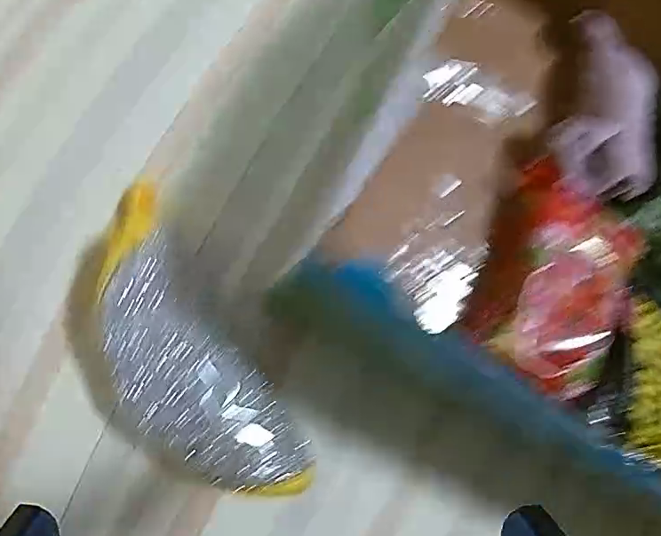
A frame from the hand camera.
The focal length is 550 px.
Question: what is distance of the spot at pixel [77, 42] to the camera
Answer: roughly 23.1 cm

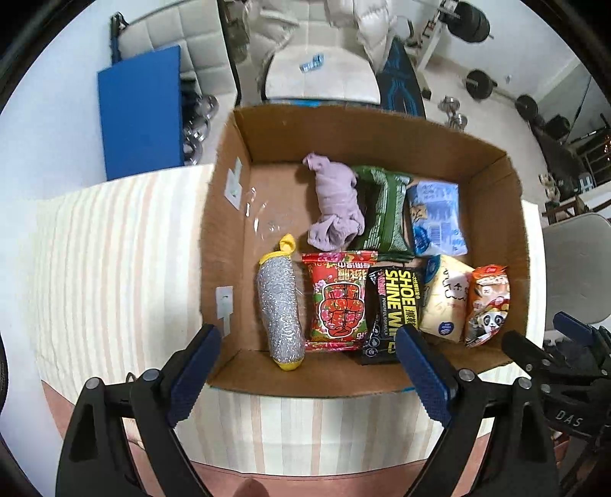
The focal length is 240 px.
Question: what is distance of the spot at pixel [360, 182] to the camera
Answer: roughly 28.4 cm

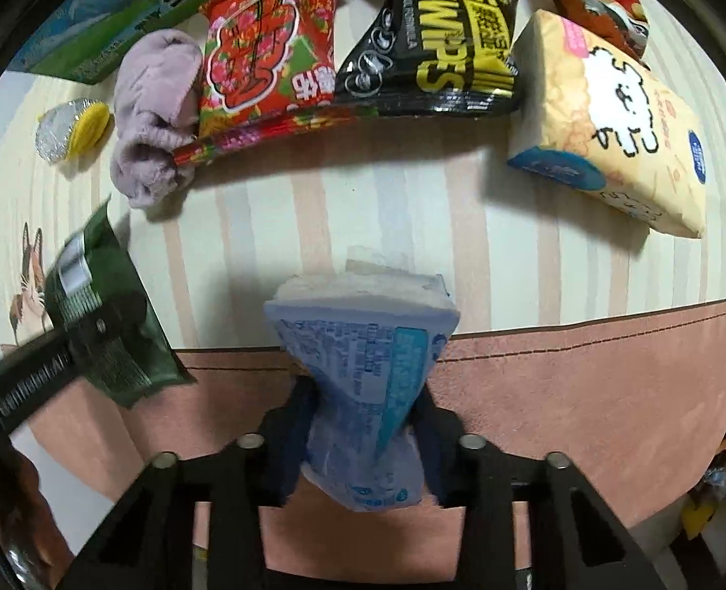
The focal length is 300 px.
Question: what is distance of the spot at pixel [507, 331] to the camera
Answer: roughly 11.2 cm

